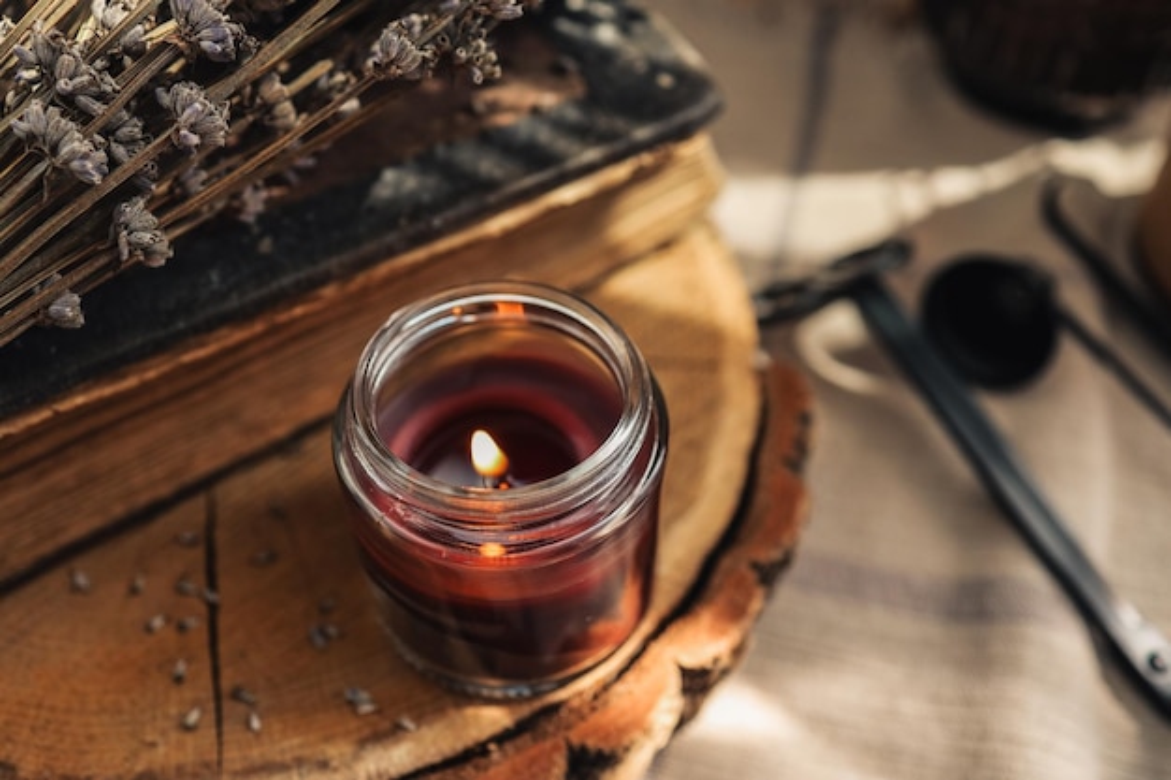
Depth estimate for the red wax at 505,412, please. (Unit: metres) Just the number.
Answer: 0.397
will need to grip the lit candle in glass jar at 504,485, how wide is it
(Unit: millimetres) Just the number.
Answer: 60
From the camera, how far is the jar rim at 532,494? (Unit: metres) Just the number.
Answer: 0.347
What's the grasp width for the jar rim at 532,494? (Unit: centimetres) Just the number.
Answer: 5.7
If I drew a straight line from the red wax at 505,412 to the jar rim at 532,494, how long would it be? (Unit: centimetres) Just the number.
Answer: 5.3
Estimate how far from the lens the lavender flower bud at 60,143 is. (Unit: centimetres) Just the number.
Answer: 33.1
